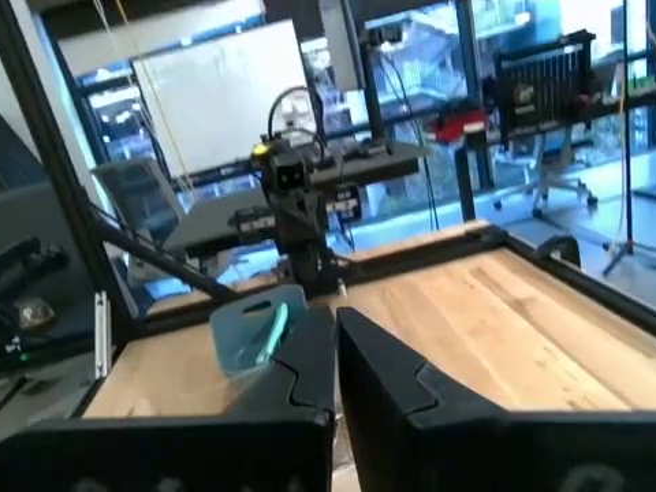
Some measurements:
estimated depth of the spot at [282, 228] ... 62 cm
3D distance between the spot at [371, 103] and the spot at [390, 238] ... 208 cm
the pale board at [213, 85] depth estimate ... 317 cm
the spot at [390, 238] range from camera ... 343 cm
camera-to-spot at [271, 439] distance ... 3 cm
